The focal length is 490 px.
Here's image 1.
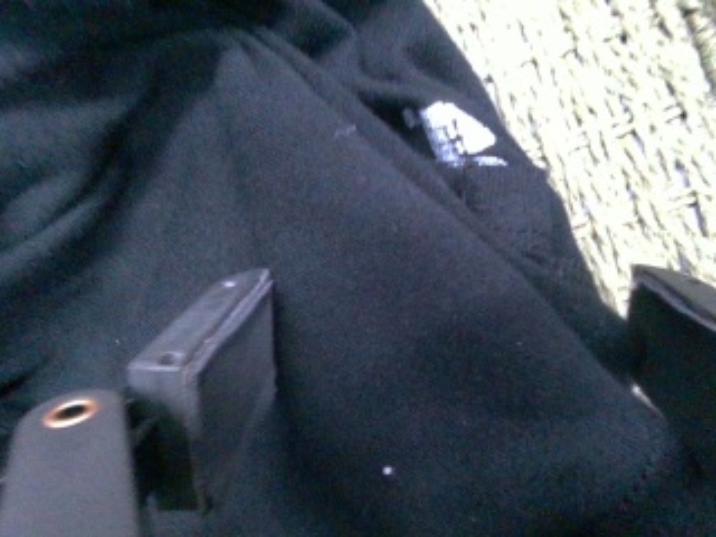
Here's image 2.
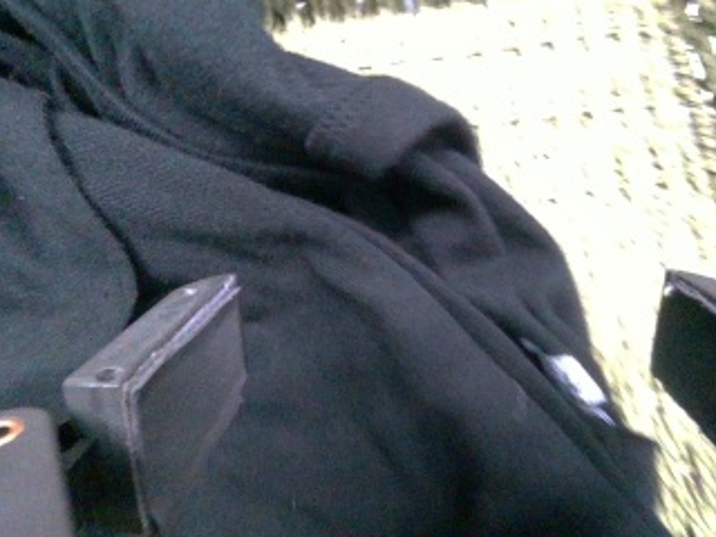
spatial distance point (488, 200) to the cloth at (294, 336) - 2.8 inches
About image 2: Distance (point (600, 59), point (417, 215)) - 3.7 inches
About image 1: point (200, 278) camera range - 4.0 inches
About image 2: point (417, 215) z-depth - 5.7 inches
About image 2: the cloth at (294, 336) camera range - 5.4 inches
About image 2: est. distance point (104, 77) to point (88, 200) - 1.5 inches
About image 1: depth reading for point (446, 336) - 3.6 inches
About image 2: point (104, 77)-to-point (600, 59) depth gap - 1.0 inches
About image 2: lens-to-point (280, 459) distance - 5.1 inches
